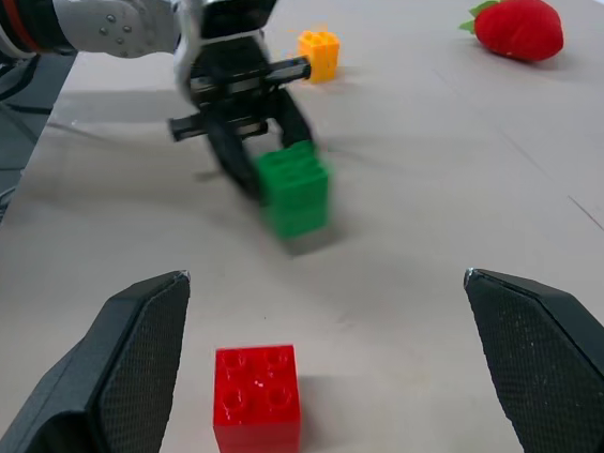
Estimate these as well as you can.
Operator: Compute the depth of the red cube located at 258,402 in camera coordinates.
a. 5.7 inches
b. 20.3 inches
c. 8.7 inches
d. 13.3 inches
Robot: a.
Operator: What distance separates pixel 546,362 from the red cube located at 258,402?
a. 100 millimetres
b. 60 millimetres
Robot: a.
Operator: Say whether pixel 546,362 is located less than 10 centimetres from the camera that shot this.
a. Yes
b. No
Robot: a.
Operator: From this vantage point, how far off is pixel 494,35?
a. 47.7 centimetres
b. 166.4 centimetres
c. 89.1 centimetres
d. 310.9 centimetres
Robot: a.
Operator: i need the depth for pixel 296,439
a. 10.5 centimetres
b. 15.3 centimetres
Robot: b.
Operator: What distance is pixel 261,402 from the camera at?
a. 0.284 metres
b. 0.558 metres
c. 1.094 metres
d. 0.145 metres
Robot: d.
